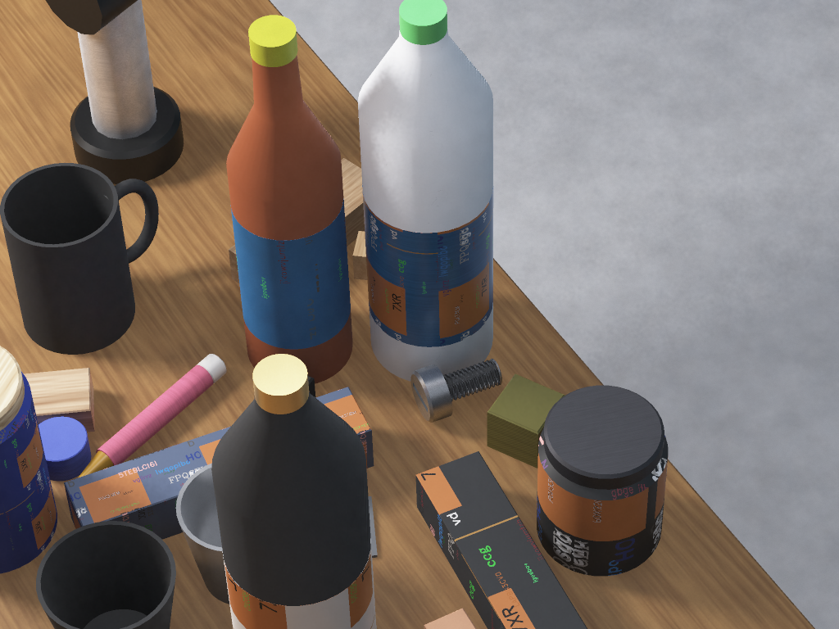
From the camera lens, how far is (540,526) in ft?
5.359

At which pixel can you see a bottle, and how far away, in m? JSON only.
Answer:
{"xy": [289, 215], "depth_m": 1.618}

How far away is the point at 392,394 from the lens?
1.740m

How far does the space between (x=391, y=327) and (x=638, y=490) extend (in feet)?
0.787

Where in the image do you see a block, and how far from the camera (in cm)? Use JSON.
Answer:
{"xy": [520, 418], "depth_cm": 167.2}

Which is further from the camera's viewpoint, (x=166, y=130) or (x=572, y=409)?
(x=166, y=130)

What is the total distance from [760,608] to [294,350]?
0.367 m

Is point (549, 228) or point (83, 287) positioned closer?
point (83, 287)

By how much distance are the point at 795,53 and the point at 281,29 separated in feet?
5.513

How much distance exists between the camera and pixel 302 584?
4.654 feet

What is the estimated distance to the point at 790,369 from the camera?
2.777m

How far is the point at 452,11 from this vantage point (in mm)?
3192

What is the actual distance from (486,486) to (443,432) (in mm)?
89

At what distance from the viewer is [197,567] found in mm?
1645

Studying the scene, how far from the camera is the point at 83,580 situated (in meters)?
1.591

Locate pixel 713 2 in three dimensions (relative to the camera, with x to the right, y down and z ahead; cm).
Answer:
(38.0, -40.4, 319.3)

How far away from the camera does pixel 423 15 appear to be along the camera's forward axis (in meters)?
1.539

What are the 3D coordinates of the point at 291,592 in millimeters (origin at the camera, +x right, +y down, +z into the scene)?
(-74, 160, 1424)

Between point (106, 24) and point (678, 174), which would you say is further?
point (678, 174)
